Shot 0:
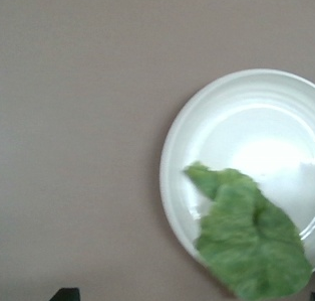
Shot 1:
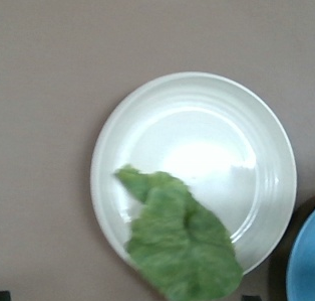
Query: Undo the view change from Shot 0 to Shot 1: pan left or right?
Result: Left.
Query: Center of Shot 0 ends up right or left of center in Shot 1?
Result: Left.
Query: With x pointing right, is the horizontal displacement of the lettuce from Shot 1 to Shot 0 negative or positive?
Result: Positive.
